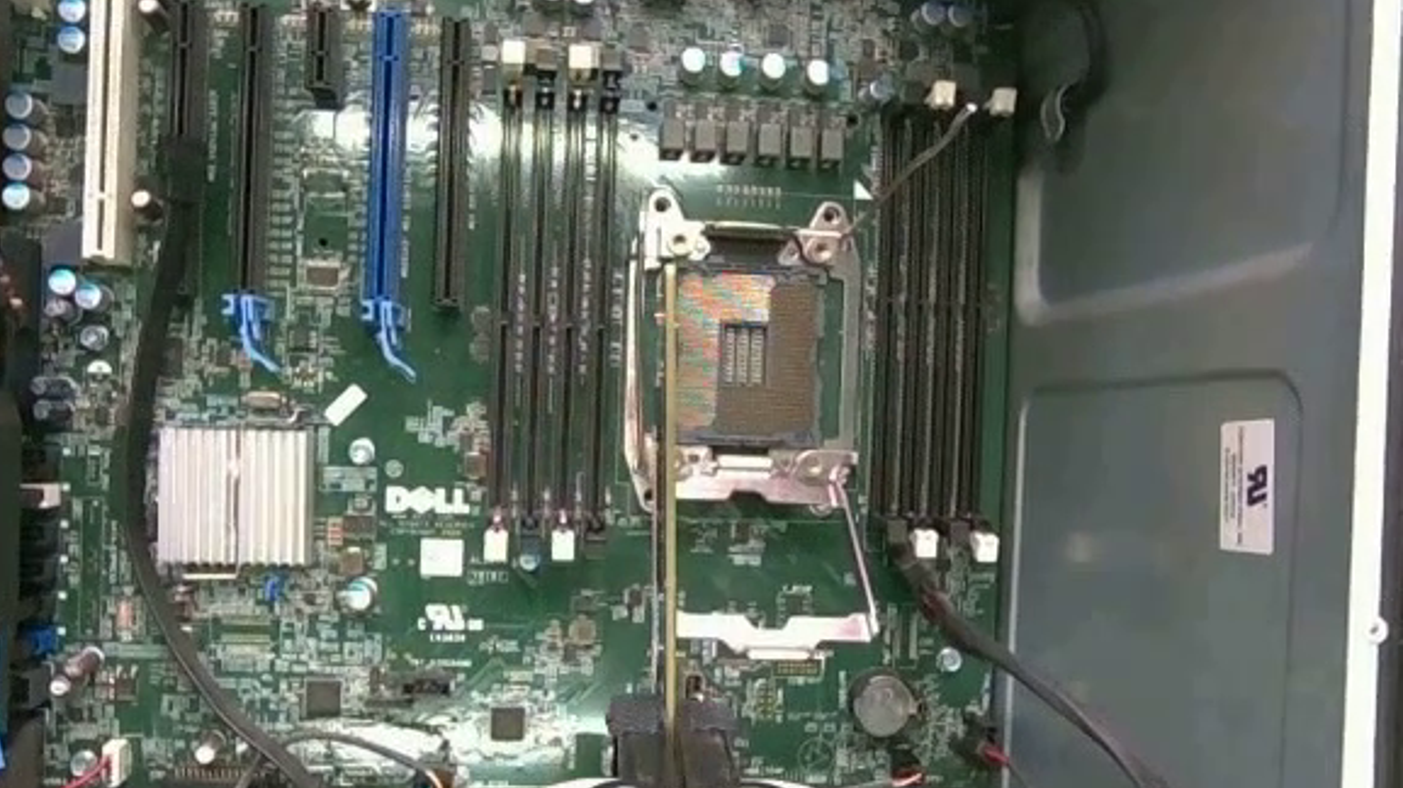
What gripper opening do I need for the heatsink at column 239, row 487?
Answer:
46 mm
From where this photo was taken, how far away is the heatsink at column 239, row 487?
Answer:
292 mm
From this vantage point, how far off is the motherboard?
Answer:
307 mm
